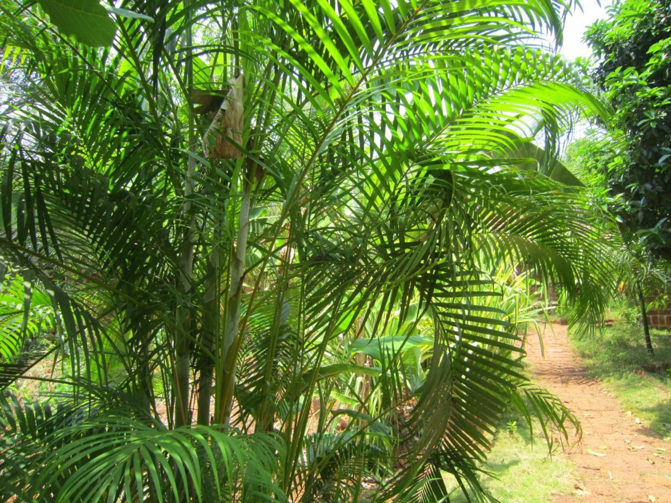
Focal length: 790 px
The estimated length of the dried brown leaf sheath is 0.4 meters.
The estimated depth of the dried brown leaf sheath from the camera is 3.2 meters.
Between the dried brown leaf sheath at (227,124) and the slender palm trunk at (187,271), the distance is 0.8 meters.
The slender palm trunk at (187,271) sits 3.6 meters from the camera.
